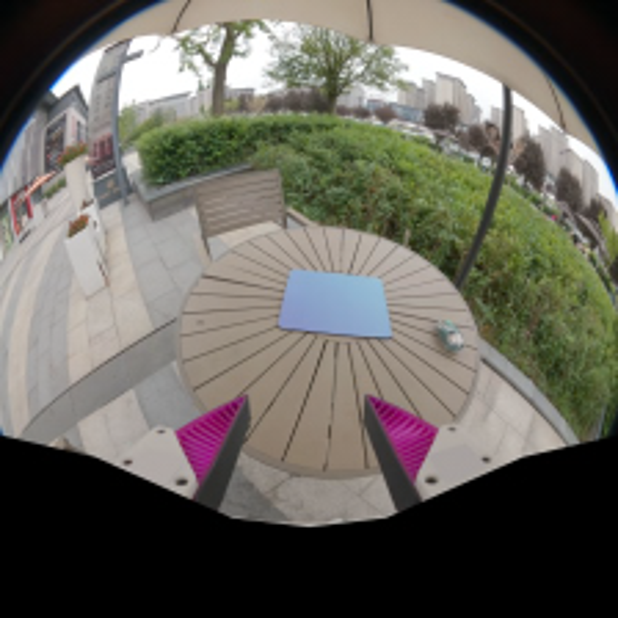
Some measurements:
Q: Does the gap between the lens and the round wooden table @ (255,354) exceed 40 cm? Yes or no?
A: Yes
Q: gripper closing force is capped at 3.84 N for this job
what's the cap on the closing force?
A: 3.84 N
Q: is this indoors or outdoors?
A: outdoors, on a paved patio
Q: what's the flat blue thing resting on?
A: the round slatted table
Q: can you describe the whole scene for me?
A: a gripper with two pink-lined fingers is reaching over a round slatted table with a flat blue rectangle and a small crumpled-looking item on it. there's a slatted chair behind the table, a paved walkway with white planters to the left, and green hedges to the right. trees and tall buildings show in the background under a pale sky.
